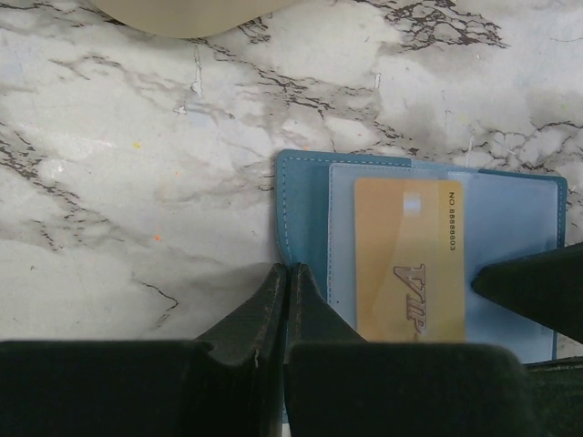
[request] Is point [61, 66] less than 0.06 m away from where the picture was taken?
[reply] No
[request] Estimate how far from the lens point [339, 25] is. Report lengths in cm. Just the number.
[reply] 16.0
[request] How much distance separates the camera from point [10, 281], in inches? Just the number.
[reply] 4.9
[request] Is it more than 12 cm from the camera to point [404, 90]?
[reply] Yes
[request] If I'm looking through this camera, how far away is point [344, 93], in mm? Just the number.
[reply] 161
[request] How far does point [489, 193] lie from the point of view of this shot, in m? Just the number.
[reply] 0.185
